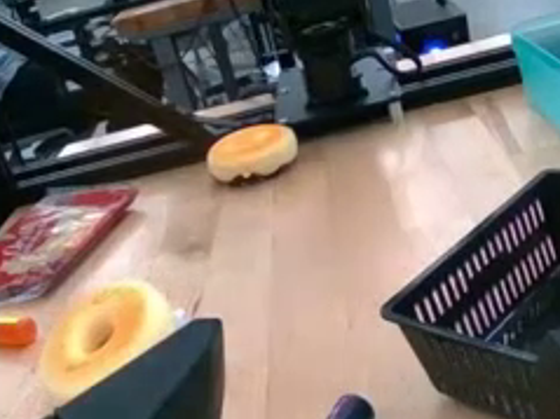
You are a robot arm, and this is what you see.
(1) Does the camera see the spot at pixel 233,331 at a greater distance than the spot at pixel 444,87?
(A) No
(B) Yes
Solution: (A)
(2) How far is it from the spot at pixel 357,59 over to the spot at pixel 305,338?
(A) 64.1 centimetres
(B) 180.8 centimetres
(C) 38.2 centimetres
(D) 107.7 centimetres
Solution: (C)
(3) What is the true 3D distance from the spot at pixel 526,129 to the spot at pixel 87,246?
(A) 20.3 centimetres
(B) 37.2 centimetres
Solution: (B)
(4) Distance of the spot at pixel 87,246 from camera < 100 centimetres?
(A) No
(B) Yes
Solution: (B)
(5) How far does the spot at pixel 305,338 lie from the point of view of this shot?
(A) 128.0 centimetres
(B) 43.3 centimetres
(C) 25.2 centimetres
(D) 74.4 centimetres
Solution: (B)
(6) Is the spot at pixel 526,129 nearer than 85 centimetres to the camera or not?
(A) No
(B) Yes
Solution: (B)
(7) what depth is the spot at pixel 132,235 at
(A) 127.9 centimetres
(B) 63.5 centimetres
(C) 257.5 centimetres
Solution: (B)
